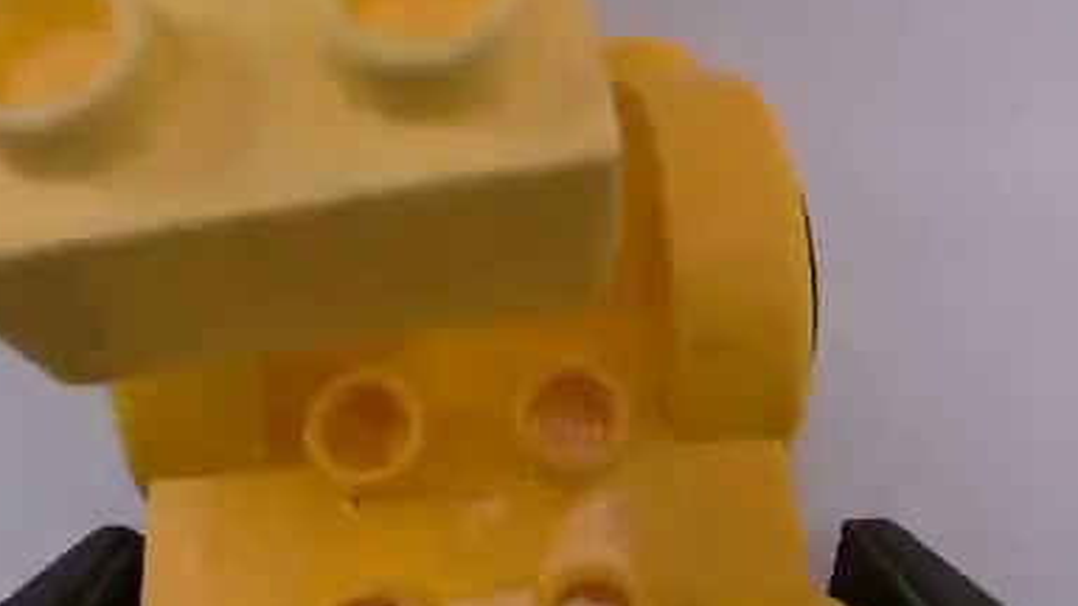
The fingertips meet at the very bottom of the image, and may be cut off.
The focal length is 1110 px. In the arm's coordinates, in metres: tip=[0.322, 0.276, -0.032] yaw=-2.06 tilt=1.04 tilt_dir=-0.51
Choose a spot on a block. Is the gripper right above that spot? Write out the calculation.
Block: pixel (265, 93)
Where the gripper would land: (505, 587)
Error right in the picture ≈ -0.012 m
Error up in the picture ≈ 0.008 m
Picture right, in the arm's axes = (cos(yaw), sin(yaw)) = (cos(-2.06), sin(-2.06)) = (-0.470, -0.883)
Picture up, in the arm's axes = (-sin(yaw), cos(yaw)) = (0.883, -0.470)
Move = error right × picture right + error up × picture up = -0.012 × (-0.470, -0.883) + 0.008 × (0.883, -0.470) = (0.013, 0.007) m
Target = tip + move = (0.322, 0.276) + (0.013, 0.007) = (0.335, 0.283) m
Distance to move = √(0.013² + 0.007²) = 0.015 m
Lined up (within 0.02 m)? 0.015 < 0.02, so yes
